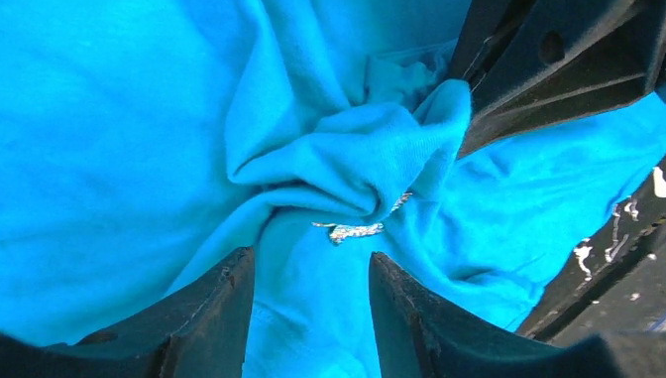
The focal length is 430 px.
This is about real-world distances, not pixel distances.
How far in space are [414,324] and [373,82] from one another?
110mm

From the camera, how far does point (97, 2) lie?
137mm

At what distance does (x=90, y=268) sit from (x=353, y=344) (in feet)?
0.413

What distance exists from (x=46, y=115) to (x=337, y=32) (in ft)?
0.353

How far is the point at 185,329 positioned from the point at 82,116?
0.103 metres

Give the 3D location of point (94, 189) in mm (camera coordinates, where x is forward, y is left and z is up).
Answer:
(150, 86, 0)

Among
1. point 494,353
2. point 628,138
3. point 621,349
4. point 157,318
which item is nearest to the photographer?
point 621,349

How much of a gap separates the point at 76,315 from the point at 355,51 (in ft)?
0.489

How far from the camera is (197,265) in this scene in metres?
0.160

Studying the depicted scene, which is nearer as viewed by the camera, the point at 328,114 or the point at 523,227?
the point at 328,114

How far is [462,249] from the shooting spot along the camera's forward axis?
8.44 inches

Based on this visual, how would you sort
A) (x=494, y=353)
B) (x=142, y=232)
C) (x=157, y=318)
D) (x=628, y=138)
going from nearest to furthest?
(x=494, y=353), (x=157, y=318), (x=142, y=232), (x=628, y=138)

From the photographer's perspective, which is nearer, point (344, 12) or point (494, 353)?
point (494, 353)

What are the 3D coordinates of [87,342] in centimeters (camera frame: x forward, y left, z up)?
(6.9, 4.1, -2.6)

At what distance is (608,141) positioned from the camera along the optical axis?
21.8cm

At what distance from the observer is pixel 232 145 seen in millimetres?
154

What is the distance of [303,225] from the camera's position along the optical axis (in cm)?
17.7

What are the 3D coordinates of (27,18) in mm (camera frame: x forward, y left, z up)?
(132, 96, 54)

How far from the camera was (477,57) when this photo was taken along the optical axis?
0.142m

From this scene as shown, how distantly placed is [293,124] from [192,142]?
0.038 metres

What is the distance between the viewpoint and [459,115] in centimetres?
13.8

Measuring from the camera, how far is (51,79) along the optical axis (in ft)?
0.454

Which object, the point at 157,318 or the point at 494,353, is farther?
the point at 157,318
